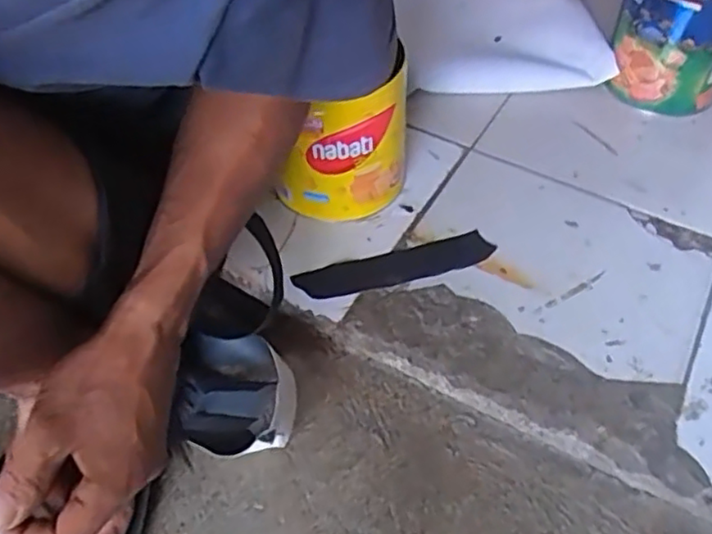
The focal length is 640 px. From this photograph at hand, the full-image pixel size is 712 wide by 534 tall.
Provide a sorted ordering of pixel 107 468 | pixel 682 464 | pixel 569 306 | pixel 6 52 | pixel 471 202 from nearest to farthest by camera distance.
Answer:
1. pixel 6 52
2. pixel 107 468
3. pixel 682 464
4. pixel 569 306
5. pixel 471 202

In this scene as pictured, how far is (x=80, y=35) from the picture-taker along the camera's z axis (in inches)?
10.81

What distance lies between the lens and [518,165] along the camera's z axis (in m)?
0.741

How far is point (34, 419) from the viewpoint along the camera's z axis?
0.342m

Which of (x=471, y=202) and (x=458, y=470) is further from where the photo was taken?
(x=471, y=202)

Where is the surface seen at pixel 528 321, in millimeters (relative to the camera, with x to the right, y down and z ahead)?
(166, 52, 609)

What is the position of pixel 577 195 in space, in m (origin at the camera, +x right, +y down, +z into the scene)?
(0.246, -0.080, 0.703)

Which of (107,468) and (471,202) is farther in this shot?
(471,202)

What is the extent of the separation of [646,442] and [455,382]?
0.546 ft

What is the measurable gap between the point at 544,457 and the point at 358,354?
7.46 inches

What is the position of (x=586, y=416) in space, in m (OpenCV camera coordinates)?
(0.197, 0.128, 0.539)

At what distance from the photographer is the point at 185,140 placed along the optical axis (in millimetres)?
438

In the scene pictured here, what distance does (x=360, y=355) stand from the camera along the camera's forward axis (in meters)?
0.607

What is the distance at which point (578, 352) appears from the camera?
23.01 inches

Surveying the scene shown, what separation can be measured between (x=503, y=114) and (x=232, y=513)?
0.555 m

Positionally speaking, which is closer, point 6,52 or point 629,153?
point 6,52

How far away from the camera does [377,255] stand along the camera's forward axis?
660 millimetres

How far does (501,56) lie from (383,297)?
0.415m

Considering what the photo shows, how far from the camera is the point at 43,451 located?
1.127ft

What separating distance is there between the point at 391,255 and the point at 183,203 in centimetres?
28.3

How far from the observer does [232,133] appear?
1.391ft

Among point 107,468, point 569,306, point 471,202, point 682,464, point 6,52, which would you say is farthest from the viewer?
point 471,202

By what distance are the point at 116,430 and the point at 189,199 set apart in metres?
0.144
